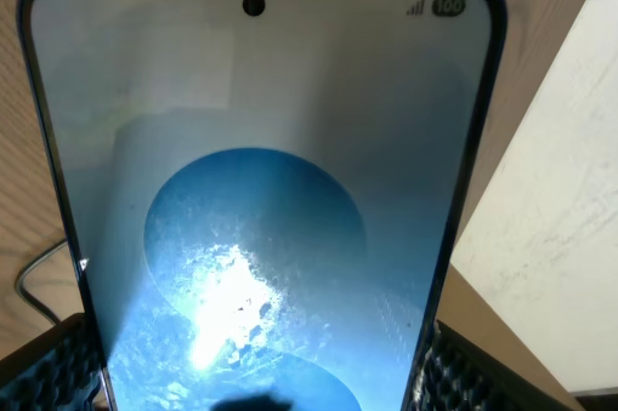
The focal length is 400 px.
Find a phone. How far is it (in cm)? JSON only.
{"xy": [262, 108], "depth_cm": 6.8}
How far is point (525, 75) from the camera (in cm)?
43.6
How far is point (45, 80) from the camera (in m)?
0.07
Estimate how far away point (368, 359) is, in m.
0.09
